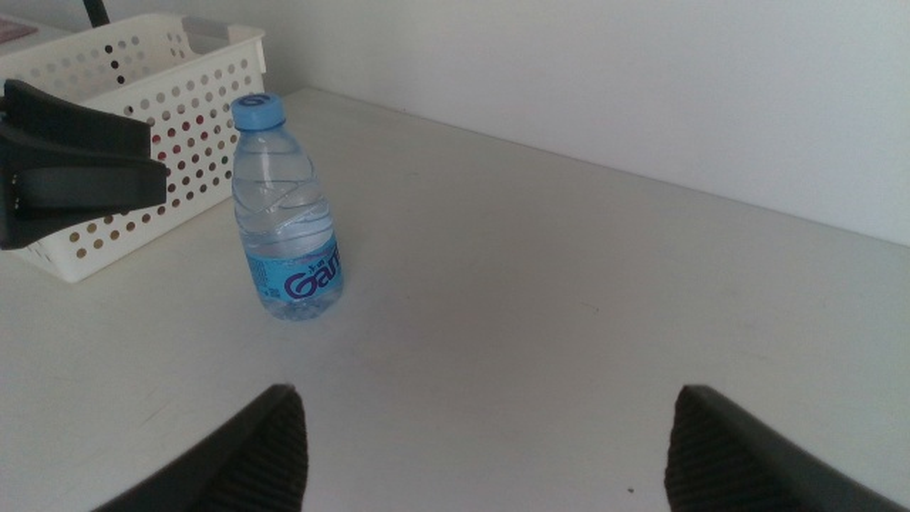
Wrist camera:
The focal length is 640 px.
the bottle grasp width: 0.063 m
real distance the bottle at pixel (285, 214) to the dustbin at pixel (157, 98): 0.194 m
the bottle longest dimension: 0.165 m
